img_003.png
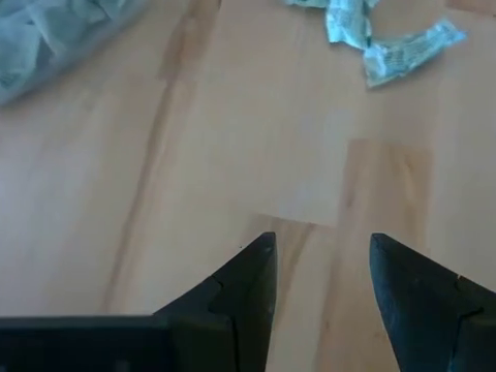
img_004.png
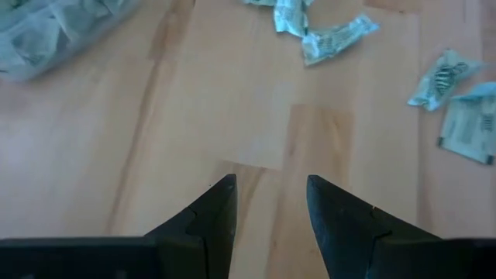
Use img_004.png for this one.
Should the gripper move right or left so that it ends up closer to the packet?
right
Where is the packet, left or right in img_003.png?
right
